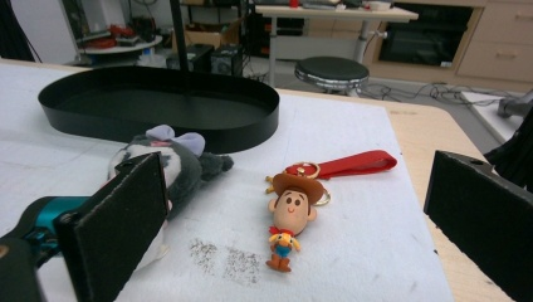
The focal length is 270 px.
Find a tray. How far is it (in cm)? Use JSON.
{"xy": [106, 103], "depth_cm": 37.3}
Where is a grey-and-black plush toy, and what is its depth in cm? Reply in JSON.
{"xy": [192, 166], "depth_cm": 20.3}
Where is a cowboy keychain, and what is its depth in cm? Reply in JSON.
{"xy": [302, 193], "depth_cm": 20.6}
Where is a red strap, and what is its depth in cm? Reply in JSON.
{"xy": [372, 161], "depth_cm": 26.1}
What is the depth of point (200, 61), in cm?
161.6
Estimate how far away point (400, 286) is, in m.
0.17
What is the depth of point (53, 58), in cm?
203.8
